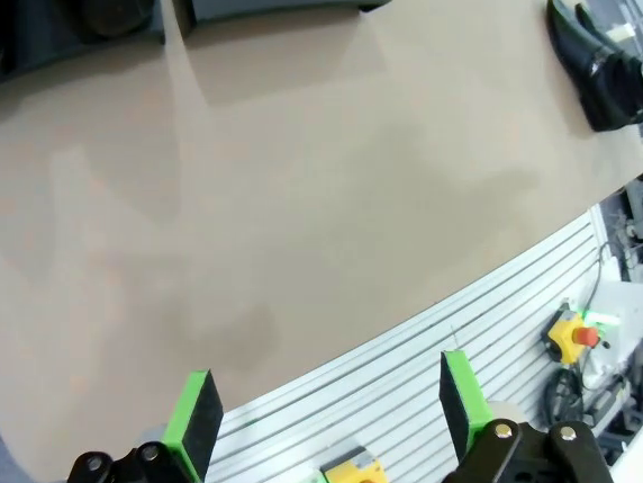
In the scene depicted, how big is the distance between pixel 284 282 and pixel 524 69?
1.640ft

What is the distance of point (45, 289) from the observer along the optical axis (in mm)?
312

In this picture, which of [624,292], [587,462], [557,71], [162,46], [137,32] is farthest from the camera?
[624,292]

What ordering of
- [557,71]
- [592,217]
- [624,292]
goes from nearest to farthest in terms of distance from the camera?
[557,71] → [624,292] → [592,217]

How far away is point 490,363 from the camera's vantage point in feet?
2.158

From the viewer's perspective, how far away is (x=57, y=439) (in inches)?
11.85

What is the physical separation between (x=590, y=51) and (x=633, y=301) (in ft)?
1.608

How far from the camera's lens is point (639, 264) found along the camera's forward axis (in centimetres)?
212.2

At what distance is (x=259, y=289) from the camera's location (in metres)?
0.385

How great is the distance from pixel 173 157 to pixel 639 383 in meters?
3.069

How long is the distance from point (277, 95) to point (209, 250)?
0.567 ft

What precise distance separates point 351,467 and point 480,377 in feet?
0.940

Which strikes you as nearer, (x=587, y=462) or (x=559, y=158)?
(x=587, y=462)

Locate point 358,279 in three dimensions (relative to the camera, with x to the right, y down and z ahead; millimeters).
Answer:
(38, 40, 423)

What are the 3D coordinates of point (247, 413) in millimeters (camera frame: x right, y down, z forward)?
(-99, 230, 508)

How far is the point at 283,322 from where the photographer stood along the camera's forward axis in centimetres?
39.2

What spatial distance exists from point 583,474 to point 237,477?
53.5 cm

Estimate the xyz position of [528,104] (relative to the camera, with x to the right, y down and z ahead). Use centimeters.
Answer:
(31.7, -21.3, 54.7)

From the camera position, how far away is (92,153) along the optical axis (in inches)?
13.18

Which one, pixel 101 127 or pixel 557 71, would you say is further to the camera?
pixel 557 71

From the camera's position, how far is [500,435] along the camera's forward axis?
8.9 centimetres

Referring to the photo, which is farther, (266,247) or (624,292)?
(624,292)

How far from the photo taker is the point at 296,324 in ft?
1.300
